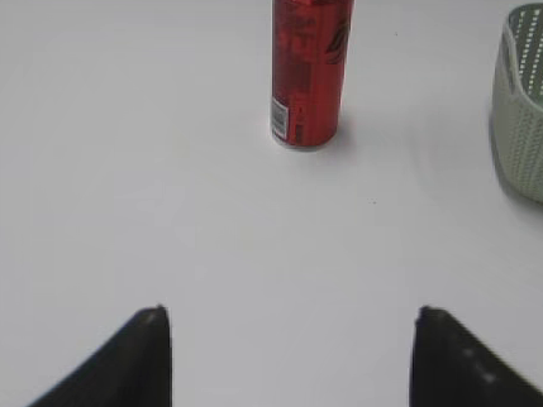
distance from camera to the point at <441, 42>, in mm? It's about 628 mm away.
Is the point at <48, 158> more than 1000 mm from where the picture was taken? Write 1 for yes and 0 for no. 0
distance from camera to the point at <81, 192>, in mm? The point at <81, 192> sits about 488 mm away.
how far away is the point at <208, 245> from the camera in this shot
Give it in mm. It's roughly 451 mm from the lens.
Verify: the point at <294, 119> has smaller depth from the camera than the point at <498, 402>. Write 1 for yes and 0 for no. 0
